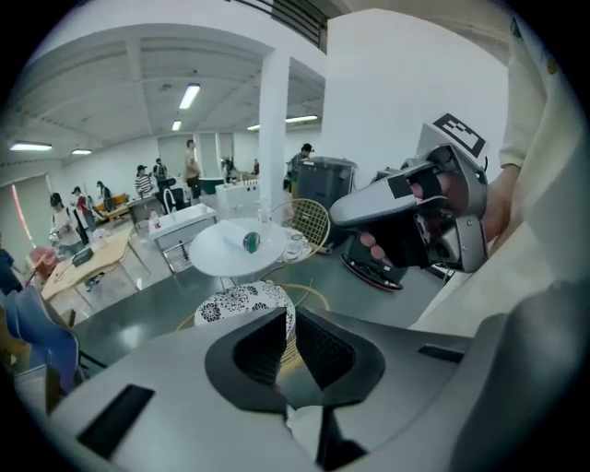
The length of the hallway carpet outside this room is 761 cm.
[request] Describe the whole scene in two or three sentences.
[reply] A wide-angle view looks out over a bright room with white walls, ceiling lights and several people standing near tables in the background. In the middle are a round white table and wire-frame chairs, one with a black-and-white patterned cushion. A grey gripper fills the bottom of the view, and a person on the right holds a similar grey device with a black-and-white marker on it.
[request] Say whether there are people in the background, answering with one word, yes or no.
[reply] Yes
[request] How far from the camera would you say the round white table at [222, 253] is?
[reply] 0.575m
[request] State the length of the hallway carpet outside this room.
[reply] The hallway carpet is 761 cm long.
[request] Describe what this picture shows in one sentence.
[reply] A fisheye view from a gripper shows a large indoor room with tables, chairs and several people, while a hand on the right holds another gripper-like device.
